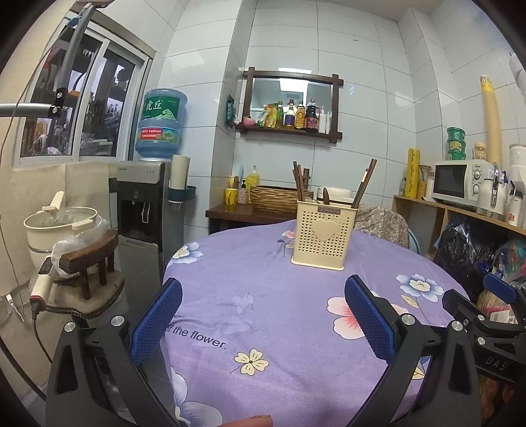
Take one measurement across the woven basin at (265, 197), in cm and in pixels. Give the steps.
Physical span ≈ 13.3 cm
Opposite edges: (272, 211), (274, 186)
Span in pixels = √((274 - 272)² + (211 - 186)²) = 25 px
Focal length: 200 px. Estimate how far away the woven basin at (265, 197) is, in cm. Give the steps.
Depth = focal length · physical span / span in pixels = 200 · 13.3 / 25 = 106.4 cm
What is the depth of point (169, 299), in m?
0.091
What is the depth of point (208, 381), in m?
0.158
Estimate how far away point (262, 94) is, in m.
1.338
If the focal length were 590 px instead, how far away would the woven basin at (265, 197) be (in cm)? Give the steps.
Depth = focal length · physical span / span in pixels = 590 · 13.3 / 25 = 313.9 cm
